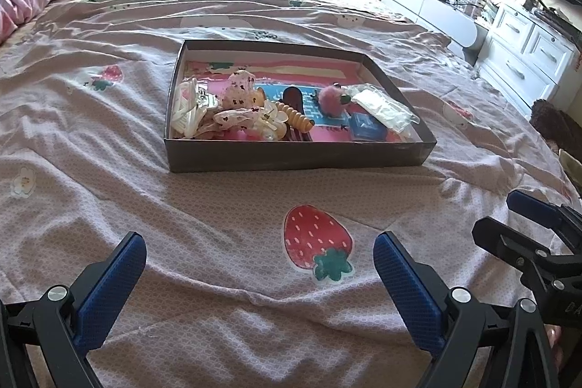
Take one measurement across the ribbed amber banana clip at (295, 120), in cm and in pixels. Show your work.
True size: about 4.4 cm
Edge pixels: (276, 107), (310, 130)
Size in pixels = sqrt((310 - 276)^2 + (130 - 107)^2) = 41 px
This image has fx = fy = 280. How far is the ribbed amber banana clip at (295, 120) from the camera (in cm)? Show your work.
Distance from the camera = focal length * true size / size in pixels = 280 * 4.4 / 41 = 30.0 cm
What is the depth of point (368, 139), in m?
0.31
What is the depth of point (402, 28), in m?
0.71
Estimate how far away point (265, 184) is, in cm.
25.6
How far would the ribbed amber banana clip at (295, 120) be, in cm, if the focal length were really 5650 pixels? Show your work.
Distance from the camera = focal length * true size / size in pixels = 5650 * 4.4 / 41 = 606.3 cm
